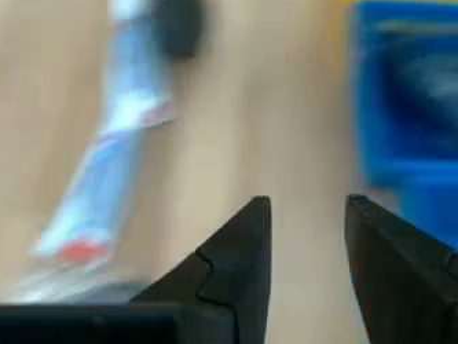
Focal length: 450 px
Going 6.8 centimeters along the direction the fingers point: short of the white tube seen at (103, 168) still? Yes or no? yes
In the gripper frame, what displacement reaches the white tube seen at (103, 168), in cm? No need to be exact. left: 10 centimeters, then down: 5 centimeters, then forward: 14 centimeters
